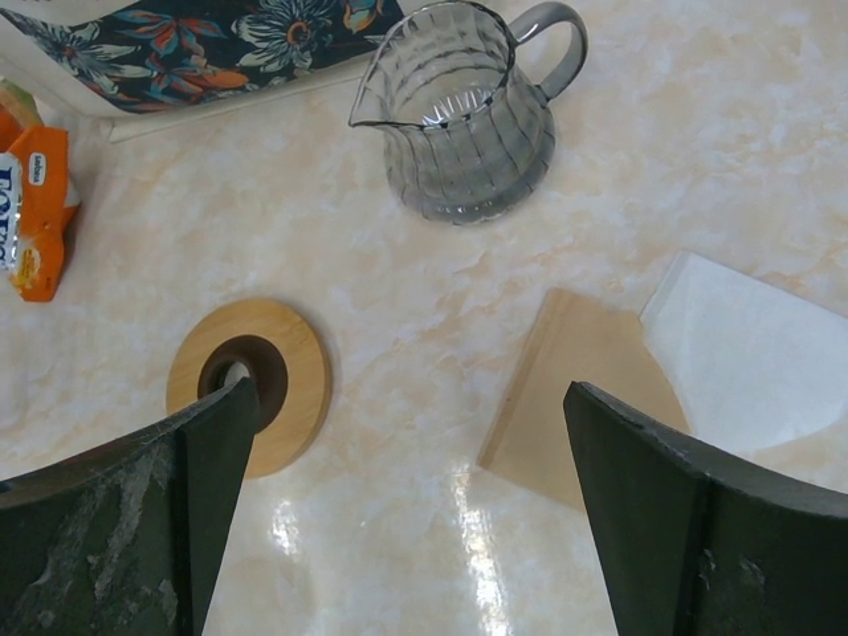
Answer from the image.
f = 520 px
the brown coffee filter at pixel (573, 347) offset left or right of the gripper (inches) = right 3.5
the white filter at pixel (749, 351) offset left or right of the gripper (inches) = right 6.9
jaw tips to the brown coffee filter at pixel (573, 347) forward along the gripper's axis (inches) = 3.9
